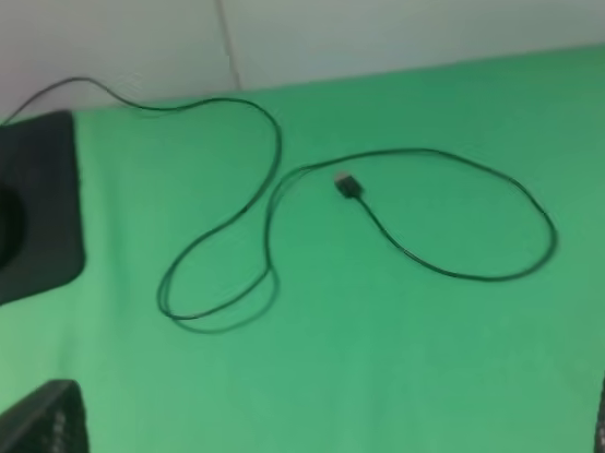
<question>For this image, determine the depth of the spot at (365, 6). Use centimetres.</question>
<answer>Roughly 62.6 cm.</answer>
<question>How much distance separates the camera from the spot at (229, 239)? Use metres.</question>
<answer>0.538 m.</answer>
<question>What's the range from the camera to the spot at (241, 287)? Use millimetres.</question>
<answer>Around 501 mm.</answer>
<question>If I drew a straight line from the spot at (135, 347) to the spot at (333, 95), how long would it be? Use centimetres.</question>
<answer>About 32.2 cm apart.</answer>
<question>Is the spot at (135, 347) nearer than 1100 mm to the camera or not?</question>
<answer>yep</answer>
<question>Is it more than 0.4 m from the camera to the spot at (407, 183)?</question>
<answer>yep</answer>
